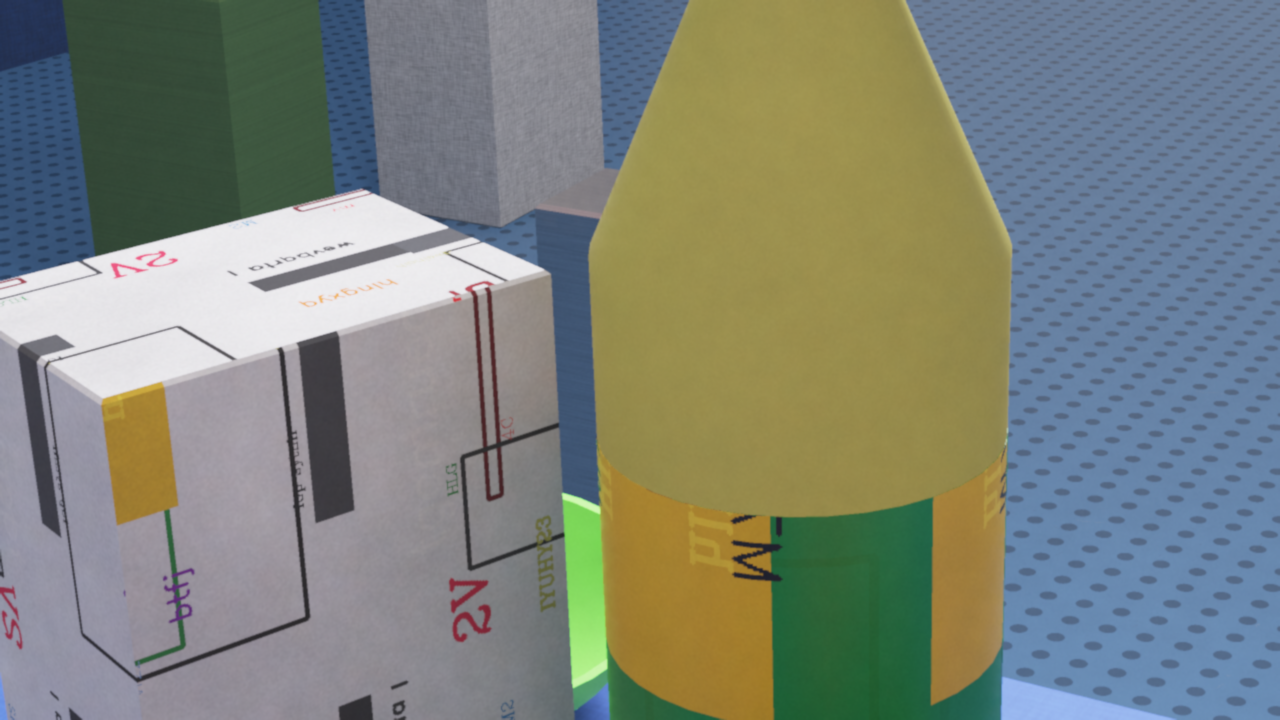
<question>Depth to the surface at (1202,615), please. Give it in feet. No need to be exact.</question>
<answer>I'd estimate 8 feet.</answer>
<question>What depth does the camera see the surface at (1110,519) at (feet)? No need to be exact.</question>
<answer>Depth: 8 feet.</answer>
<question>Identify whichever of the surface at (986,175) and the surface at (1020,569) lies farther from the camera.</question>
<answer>The surface at (986,175) is further.</answer>
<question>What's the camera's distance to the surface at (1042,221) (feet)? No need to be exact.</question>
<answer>Estimated at 11 feet.</answer>
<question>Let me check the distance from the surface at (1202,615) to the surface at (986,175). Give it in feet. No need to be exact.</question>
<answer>Best guess: 4 feet.</answer>
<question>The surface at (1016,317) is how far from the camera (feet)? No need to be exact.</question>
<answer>Estimated at 10 feet.</answer>
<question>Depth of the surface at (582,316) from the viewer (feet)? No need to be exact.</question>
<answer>About 8 feet from the camera.</answer>
